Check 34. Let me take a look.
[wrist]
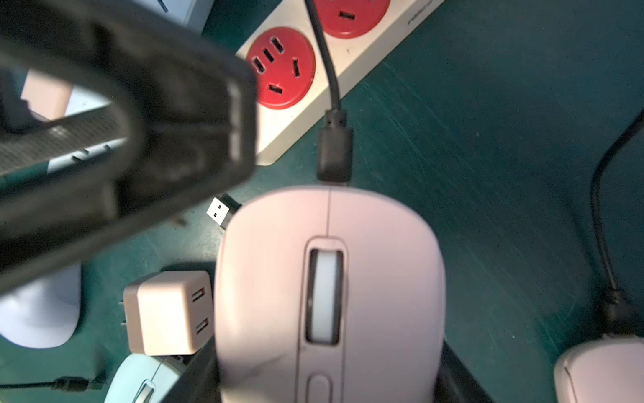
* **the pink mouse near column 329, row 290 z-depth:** 2.7 inches.
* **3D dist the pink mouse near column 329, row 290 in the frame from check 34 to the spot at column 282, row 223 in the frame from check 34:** 0.7 inches.
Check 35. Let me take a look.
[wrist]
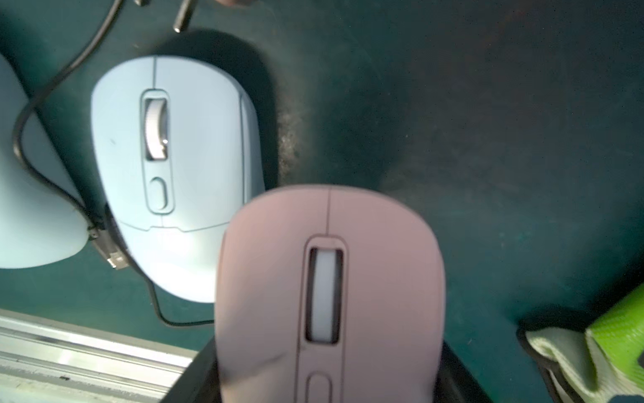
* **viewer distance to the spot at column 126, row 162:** 3.8 inches.
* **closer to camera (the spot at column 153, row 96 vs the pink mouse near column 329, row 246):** The pink mouse near column 329, row 246.
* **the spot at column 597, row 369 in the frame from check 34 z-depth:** 4.9 inches.
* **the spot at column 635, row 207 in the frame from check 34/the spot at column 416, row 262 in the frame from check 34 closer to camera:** The spot at column 416, row 262 in the frame from check 34.
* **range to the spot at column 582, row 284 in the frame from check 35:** 6.0 inches.
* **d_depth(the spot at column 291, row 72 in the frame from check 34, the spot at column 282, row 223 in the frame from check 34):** 2.3 inches.
